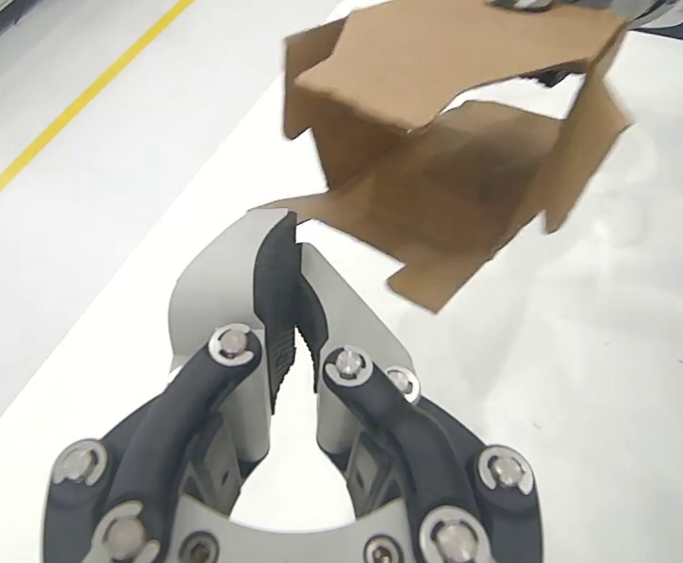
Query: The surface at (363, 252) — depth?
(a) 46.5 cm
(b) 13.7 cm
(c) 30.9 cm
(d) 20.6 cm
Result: a
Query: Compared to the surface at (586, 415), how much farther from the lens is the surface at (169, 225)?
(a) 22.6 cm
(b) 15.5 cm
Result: b
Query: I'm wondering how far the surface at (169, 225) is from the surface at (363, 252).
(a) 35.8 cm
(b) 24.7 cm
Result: b
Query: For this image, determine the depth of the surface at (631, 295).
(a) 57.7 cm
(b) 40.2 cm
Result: b
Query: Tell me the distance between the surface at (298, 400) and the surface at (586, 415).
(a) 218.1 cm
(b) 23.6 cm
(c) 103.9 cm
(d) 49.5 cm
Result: b
